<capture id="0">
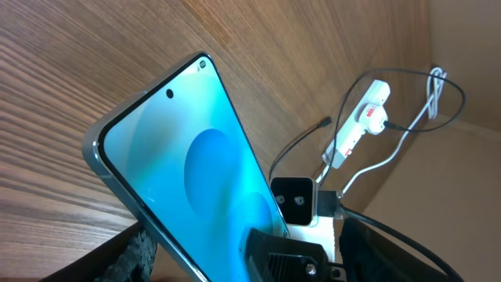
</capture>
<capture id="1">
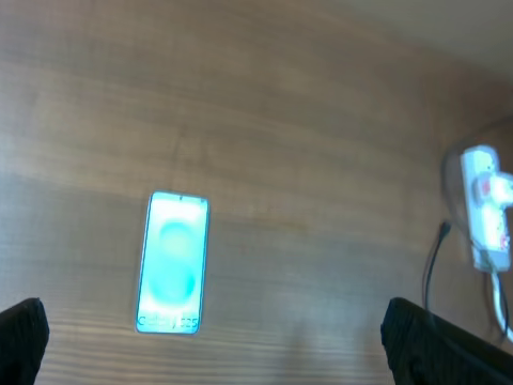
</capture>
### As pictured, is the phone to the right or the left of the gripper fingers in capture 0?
Left

